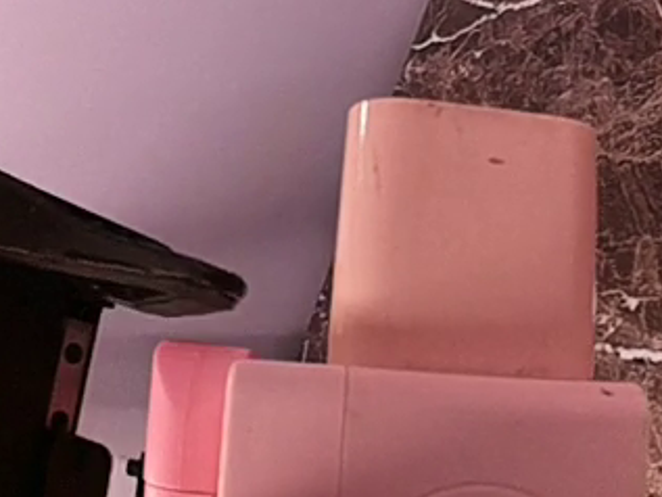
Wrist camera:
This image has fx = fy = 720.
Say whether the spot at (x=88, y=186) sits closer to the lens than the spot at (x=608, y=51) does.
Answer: no
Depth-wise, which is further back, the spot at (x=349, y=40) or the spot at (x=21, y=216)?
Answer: the spot at (x=349, y=40)
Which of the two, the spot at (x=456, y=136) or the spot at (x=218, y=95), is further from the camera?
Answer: the spot at (x=218, y=95)
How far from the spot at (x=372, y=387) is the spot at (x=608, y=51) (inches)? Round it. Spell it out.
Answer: fourteen inches
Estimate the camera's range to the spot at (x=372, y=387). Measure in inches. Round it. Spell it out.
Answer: four inches
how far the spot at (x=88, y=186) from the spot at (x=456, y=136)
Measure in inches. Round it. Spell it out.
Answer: twenty-two inches
